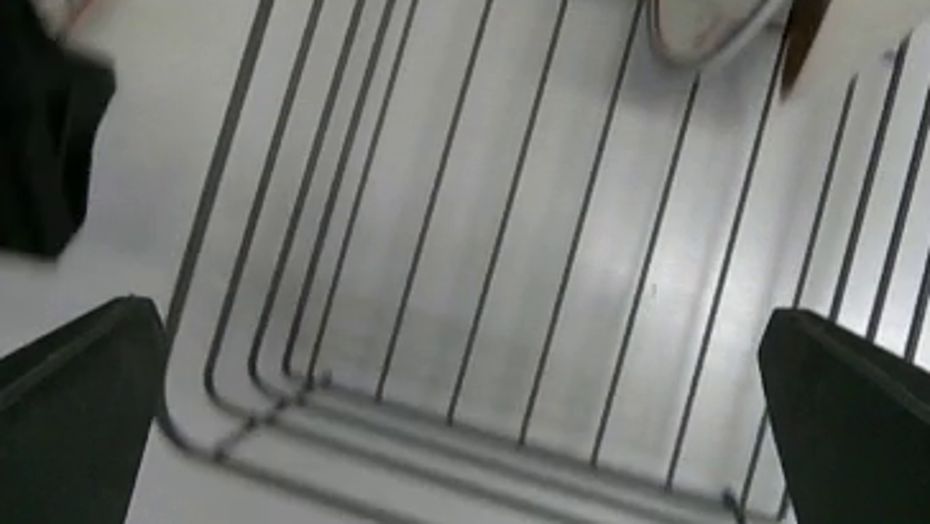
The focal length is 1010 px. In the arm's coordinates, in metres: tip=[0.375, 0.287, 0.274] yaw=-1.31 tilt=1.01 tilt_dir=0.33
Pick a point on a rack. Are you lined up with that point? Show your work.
Rack: pixel (491, 259)
Spot straight below the gripper: (537, 333)
Offset right in the image ≈ -0.019 m
Offset up in the image ≈ 0.031 m
Image right, in the arm's axes = (cos(yaw), sin(yaw)) = (cos(-1.31), sin(-1.31)) = (0.258, -0.966)
Image up, in the arm's axes = (-sin(yaw), cos(yaw)) = (0.966, 0.258)
Move = offset right × image right + offset up × image up = -0.019 × (0.258, -0.966) + 0.031 × (0.966, 0.258) = (0.025, 0.026) m
Target = tip + move = (0.375, 0.287) + (0.025, 0.026) = (0.400, 0.313) m
Length of the move = √(0.025² + 0.026²) = 0.036 m
Lined up (within 0.02 m)? 0.036 ≥ 0.02, so no
